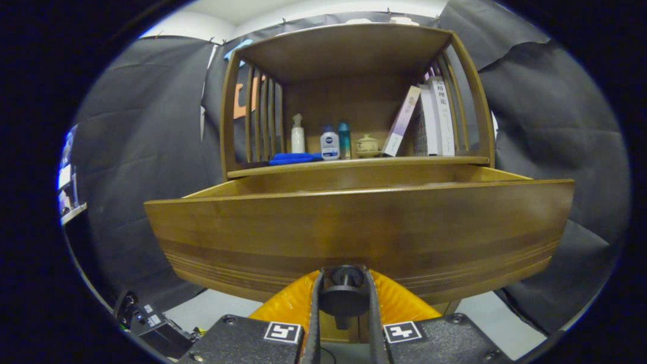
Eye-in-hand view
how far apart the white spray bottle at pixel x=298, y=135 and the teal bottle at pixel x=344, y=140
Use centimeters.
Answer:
15.7 cm
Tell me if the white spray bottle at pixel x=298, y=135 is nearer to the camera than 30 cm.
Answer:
no
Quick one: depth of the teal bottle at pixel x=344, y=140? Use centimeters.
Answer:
61.7 cm
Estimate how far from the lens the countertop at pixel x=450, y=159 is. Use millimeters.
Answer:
287 mm
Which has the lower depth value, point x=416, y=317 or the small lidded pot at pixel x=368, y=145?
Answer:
point x=416, y=317
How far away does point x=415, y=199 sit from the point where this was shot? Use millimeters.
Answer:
123 mm
